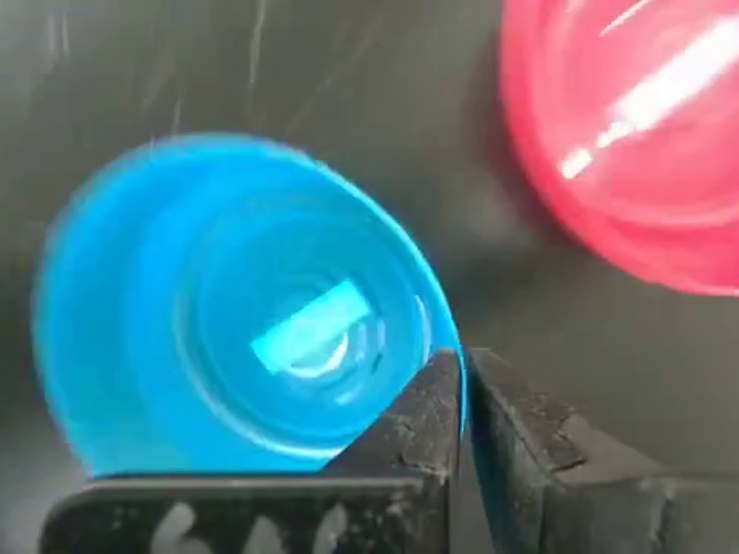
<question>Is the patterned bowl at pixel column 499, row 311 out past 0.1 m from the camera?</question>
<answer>no patterned bowl in this image</answer>
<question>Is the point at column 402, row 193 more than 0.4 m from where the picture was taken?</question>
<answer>nope</answer>
